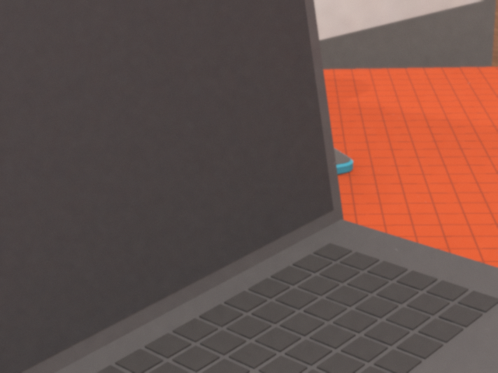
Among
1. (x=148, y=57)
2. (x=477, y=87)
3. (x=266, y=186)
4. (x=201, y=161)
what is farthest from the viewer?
(x=477, y=87)

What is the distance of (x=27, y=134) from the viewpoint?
44.5cm

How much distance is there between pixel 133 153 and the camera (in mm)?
492

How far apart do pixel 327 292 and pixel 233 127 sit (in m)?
0.103

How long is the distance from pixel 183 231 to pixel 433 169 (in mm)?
271

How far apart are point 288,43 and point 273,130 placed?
51mm

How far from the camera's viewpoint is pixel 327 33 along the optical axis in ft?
14.013

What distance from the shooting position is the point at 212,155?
53.3cm

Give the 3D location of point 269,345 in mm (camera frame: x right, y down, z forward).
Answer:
(10, 77, 482)

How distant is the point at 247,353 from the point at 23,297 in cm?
10.9

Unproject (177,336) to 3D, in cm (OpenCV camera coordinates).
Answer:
(-3.5, 7.5, 49.3)

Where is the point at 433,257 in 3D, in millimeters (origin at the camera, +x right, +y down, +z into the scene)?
(105, 41, 568)

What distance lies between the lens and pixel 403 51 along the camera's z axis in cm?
403.7

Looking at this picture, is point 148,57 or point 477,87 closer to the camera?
point 148,57

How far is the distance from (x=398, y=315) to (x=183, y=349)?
0.111 m

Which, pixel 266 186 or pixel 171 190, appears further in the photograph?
pixel 266 186

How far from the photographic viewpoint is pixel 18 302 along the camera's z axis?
1.469 feet

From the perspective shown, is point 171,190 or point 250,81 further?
point 250,81

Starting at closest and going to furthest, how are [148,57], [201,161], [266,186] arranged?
[148,57]
[201,161]
[266,186]

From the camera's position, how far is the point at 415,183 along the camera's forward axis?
2.314ft

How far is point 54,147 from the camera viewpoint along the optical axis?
1.498 feet

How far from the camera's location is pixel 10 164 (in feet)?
1.443

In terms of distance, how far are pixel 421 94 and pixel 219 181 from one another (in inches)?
16.22
